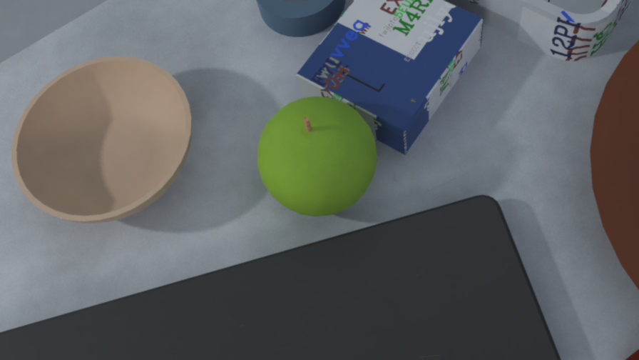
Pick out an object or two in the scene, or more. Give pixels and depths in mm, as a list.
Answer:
- box (393, 63): 409 mm
- bowl (102, 140): 441 mm

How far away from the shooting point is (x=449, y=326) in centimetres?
36.1

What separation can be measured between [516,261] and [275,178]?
0.125 metres

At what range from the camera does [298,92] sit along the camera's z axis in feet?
1.449

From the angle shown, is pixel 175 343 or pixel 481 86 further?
pixel 481 86

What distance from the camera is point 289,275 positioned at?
1.254ft

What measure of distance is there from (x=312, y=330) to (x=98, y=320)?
11.1 centimetres

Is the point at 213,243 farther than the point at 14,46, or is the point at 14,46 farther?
the point at 14,46

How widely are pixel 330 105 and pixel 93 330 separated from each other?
16.6 cm

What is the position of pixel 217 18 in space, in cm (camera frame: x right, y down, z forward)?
(-6.4, -10.1, 47.2)

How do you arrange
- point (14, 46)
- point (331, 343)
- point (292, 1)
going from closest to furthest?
1. point (331, 343)
2. point (292, 1)
3. point (14, 46)

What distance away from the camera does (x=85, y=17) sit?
1.597ft

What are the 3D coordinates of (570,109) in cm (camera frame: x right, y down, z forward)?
(13.8, -3.9, 41.4)

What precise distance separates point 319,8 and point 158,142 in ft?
0.400

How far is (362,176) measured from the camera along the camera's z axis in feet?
1.220

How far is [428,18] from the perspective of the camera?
1.372ft

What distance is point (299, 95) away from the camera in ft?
1.446

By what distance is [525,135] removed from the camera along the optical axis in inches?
16.18
